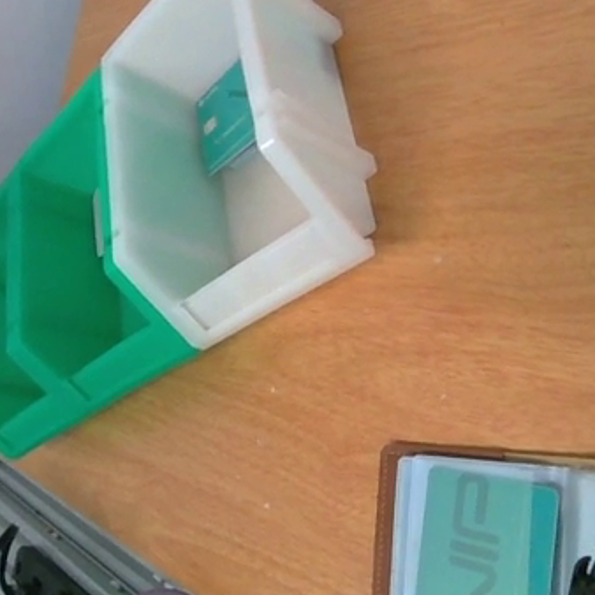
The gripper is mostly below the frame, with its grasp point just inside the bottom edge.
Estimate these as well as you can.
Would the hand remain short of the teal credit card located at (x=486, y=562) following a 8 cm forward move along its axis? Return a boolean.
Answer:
True
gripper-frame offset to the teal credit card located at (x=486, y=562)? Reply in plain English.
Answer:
In the gripper's own frame, the offset from the fingertips to the teal credit card located at (x=486, y=562) is 8.7 cm right, 11.2 cm down and 12.5 cm forward.
